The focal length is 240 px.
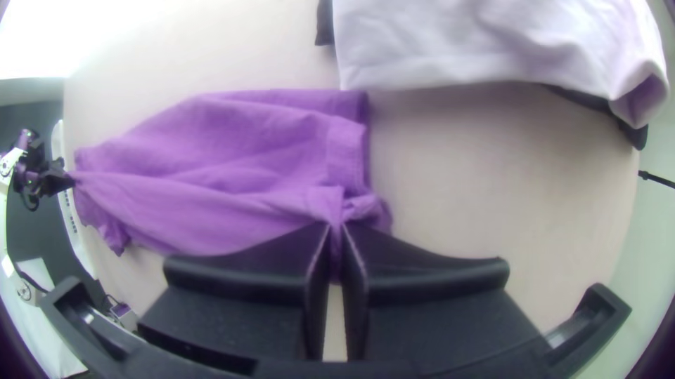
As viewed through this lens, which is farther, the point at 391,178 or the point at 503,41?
the point at 391,178

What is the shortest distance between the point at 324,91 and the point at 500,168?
0.137m

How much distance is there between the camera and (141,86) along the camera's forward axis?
21.5 centimetres

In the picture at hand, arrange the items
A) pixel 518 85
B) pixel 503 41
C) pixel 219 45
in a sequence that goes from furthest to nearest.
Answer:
pixel 219 45 > pixel 518 85 > pixel 503 41

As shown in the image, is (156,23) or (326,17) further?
(156,23)

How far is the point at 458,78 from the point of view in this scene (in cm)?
11.2

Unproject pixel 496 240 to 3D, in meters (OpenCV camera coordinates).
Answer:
(0.127, 0.064, 0.155)

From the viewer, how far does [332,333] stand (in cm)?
19.8

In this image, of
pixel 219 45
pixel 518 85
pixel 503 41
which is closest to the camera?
pixel 503 41

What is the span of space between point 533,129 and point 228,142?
23.0 cm

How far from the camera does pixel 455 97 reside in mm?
149

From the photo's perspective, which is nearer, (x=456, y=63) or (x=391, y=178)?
(x=456, y=63)

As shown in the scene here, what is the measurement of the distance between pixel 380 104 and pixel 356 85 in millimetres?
42

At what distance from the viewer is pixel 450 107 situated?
151 mm

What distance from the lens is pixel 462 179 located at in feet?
0.512

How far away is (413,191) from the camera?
16.5 centimetres

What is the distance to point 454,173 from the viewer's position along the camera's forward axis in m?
0.157

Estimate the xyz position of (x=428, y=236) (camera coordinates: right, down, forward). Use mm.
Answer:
(68, 58, 168)

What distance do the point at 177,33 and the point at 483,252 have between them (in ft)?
1.188

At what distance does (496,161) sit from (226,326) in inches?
7.09

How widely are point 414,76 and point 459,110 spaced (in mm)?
58

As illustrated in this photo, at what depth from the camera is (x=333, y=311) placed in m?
0.187

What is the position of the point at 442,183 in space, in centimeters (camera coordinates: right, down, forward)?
(7.4, 1.6, 16.0)
